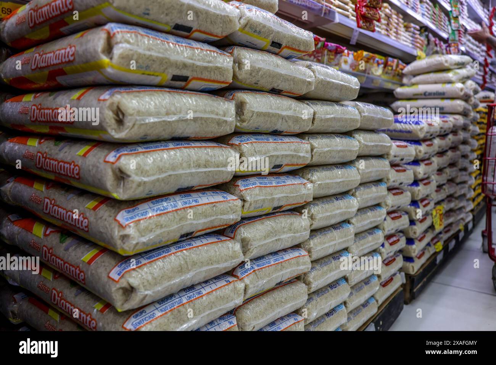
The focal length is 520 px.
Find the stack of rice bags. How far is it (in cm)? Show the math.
Position in the image: (366, 210)
Edges: (358, 328), (374, 105)
Size in the image = sqrt((374 - 358)^2 + (328 - 105)^2) = 224 px
True size: about 77.0 cm
Depth = focal length * true size / size in the image = 520 * 77.0 / 224 = 178.8 cm
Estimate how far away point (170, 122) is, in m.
1.143
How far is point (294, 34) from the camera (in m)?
1.397
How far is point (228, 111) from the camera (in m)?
1.256
